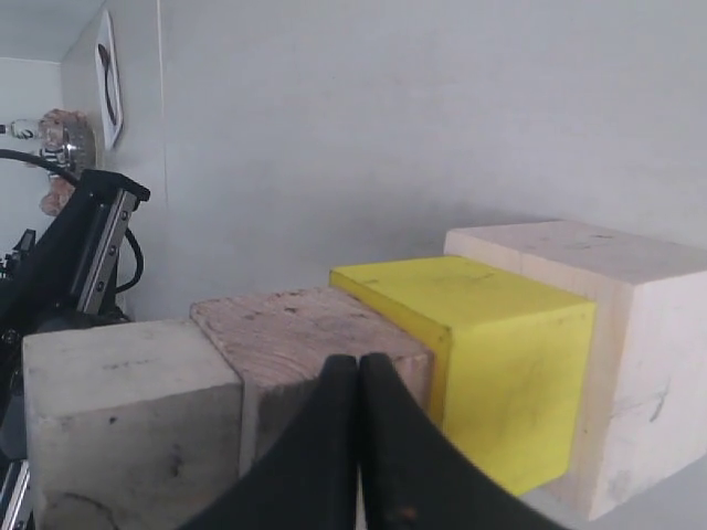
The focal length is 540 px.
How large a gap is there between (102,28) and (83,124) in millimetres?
421

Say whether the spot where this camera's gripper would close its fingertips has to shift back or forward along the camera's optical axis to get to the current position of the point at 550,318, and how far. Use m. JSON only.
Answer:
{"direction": "forward", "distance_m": 0.036}

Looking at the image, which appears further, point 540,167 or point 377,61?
point 377,61

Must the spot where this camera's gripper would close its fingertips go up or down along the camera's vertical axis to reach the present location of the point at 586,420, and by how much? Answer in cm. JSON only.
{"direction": "down", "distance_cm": 2.2}

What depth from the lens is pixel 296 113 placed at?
1.628 feet

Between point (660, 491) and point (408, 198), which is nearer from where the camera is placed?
point (660, 491)

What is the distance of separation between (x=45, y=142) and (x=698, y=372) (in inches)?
73.05

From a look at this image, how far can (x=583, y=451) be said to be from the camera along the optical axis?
17.5 cm

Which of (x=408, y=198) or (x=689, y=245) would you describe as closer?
(x=689, y=245)

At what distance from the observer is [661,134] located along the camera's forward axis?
0.740ft

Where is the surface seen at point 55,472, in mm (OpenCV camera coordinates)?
(-56, 44, 105)

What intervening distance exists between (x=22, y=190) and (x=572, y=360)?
2.14m

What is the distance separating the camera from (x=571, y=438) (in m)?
0.18

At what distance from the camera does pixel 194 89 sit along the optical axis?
73.6cm

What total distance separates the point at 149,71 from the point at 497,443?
94.1 cm

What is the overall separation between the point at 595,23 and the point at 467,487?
239mm

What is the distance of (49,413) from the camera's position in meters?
0.10

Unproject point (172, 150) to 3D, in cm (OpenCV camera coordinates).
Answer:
(-27.8, -14.3, 85.2)

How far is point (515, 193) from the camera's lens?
0.953 ft

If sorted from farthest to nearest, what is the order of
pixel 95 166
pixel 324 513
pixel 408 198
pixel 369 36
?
1. pixel 95 166
2. pixel 369 36
3. pixel 408 198
4. pixel 324 513

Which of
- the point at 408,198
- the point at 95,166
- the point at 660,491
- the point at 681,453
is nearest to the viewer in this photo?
the point at 681,453

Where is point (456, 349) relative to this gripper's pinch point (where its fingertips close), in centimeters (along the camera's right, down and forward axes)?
(2.5, -0.7, 1.7)

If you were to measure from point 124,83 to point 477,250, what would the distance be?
1097mm

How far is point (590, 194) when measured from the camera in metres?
0.25

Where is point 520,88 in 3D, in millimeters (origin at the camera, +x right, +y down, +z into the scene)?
(88, -80, 283)

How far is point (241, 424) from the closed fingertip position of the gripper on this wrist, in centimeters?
2.7

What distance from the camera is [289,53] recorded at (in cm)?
49.9
